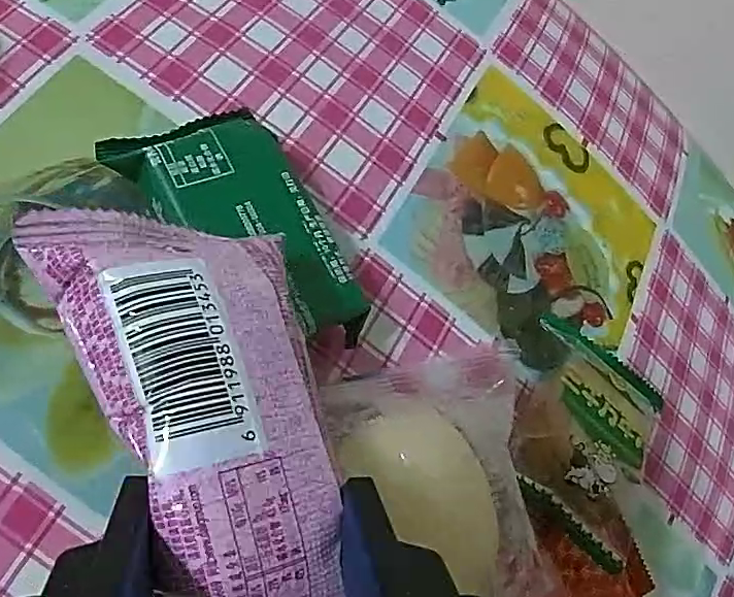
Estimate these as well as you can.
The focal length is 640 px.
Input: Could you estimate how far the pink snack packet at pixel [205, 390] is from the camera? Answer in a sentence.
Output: The camera sees the pink snack packet at pixel [205, 390] at a depth of 10.6 cm.
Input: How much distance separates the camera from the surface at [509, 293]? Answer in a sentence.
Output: The range from the camera to the surface at [509, 293] is 24.1 cm.
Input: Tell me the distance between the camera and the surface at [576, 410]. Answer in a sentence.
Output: Relative to the camera, the surface at [576, 410] sits at a depth of 20.6 cm.
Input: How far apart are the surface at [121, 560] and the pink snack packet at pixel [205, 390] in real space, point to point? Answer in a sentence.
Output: From the surface at [121, 560] to the pink snack packet at pixel [205, 390] it is 3.5 cm.
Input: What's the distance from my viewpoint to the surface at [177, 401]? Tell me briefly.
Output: The camera depth at the surface at [177, 401] is 10.4 cm.
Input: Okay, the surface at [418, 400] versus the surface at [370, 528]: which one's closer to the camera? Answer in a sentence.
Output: Measured from the camera, the closer of the surface at [418, 400] and the surface at [370, 528] is the surface at [370, 528].
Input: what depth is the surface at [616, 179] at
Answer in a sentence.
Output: From where the picture was taken, the surface at [616, 179] is about 29.1 cm away.
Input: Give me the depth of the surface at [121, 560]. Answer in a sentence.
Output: The distance between the lens and the surface at [121, 560] is 8.0 cm.
